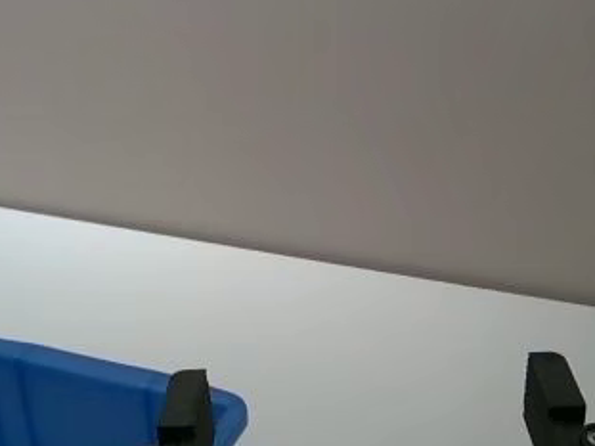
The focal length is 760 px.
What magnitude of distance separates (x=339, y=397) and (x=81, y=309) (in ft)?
0.687

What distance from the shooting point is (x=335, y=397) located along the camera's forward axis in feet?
1.549

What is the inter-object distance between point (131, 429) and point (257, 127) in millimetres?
280

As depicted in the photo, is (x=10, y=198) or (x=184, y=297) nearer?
(x=184, y=297)

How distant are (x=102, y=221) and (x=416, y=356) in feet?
1.069

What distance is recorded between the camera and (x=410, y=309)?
21.75 inches

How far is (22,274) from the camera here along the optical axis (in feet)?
1.980

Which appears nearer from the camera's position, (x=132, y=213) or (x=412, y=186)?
(x=412, y=186)

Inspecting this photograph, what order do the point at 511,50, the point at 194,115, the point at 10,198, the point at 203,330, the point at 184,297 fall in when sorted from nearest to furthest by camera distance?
the point at 511,50
the point at 203,330
the point at 184,297
the point at 194,115
the point at 10,198

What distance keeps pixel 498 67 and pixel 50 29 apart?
0.359 metres

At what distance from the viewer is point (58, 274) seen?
1.979 ft

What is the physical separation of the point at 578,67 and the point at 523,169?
8.3 cm

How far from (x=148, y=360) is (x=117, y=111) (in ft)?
0.741

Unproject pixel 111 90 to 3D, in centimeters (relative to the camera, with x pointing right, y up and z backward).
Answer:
(-15.1, 10.9, -62.5)

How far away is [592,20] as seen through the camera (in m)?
0.478

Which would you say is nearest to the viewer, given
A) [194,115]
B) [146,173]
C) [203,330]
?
[203,330]

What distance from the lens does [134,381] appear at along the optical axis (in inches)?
14.79

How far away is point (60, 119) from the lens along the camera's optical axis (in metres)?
0.655

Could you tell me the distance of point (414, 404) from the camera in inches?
18.28

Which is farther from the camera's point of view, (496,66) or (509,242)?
(509,242)

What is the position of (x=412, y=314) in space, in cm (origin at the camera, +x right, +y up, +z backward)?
(8.4, -6.7, -54.8)

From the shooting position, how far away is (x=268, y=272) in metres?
0.600

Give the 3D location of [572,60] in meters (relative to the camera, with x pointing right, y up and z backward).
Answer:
(0.186, 0.110, -0.493)
